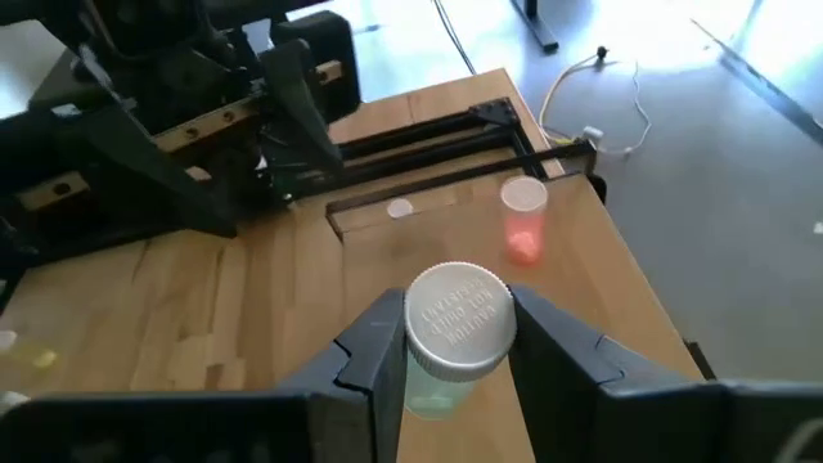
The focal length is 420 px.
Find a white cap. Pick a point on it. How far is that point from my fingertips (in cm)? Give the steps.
Where the fingertips would meet: at (460, 302), depth ~ 10.9 cm
White cap: at (461, 323), depth ~ 9.2 cm
Ahead = object depth - fingertip depth = 9.2 - 10.9 = -1.7 cm
Right of the fingertips ~ -0.1 cm
Down from the fingertips ~ 0.2 cm
Straight-line distance = sqrt(ahead**2 + right**2 + down**2) = sqrt((-1.7)**2 + (-0.1)**2 + 0.2**2) = 1.7 cm
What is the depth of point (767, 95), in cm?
171.3
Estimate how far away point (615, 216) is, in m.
1.496
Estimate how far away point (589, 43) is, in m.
2.164
